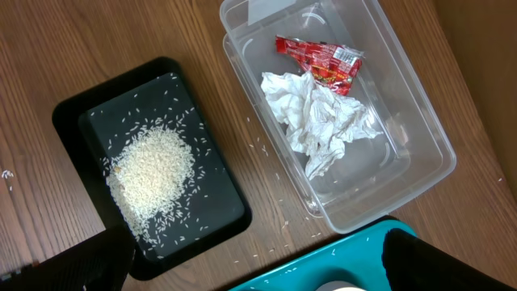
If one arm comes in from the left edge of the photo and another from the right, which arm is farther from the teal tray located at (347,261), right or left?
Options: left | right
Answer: left
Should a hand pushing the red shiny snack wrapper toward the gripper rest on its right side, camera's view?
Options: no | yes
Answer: yes
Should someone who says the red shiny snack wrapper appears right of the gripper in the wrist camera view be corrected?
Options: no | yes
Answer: no
